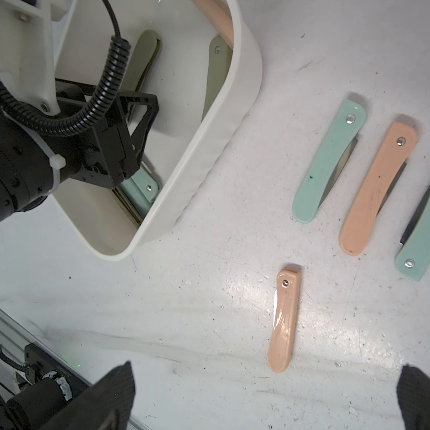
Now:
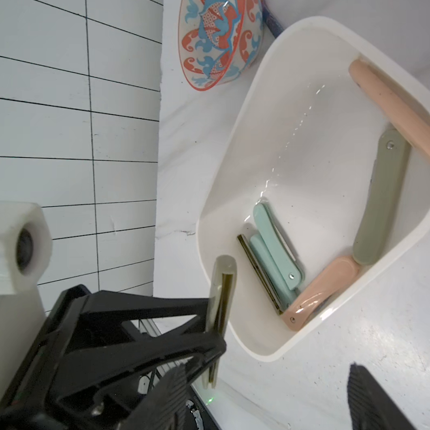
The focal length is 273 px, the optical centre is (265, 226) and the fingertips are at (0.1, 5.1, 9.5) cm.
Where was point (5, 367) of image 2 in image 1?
out of view
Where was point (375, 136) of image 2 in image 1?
[207, 44]
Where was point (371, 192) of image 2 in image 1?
[207, 94]
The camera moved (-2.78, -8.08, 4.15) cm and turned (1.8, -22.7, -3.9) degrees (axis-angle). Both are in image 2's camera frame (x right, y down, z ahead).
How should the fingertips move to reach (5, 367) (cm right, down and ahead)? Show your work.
In image 1: out of view, so can't triangulate
Estimated depth ~ 12.9 cm
Right of the camera ~ -12.3 cm
Down from the camera ~ 6.2 cm
From the fingertips = (right, down, depth) - fingertips = (-12.3, 6.2, 12.9) - (0.1, 5.1, 9.5) = (-12.4, 1.1, 3.4) cm
Is that point where the fingertips would close? no
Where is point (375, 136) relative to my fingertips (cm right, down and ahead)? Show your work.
In image 1: (207, 44)
Lens distortion: small, but non-square pixels can throw off triangulation
Estimated depth ~ 21.5 cm
Right of the camera ~ 8.7 cm
Down from the camera ~ -6.6 cm
From the fingertips = (right, down, depth) - fingertips = (8.7, -6.6, 21.5) - (0.1, 5.1, 9.5) = (8.6, -11.7, 12.0) cm
Is that point where the fingertips would close? no
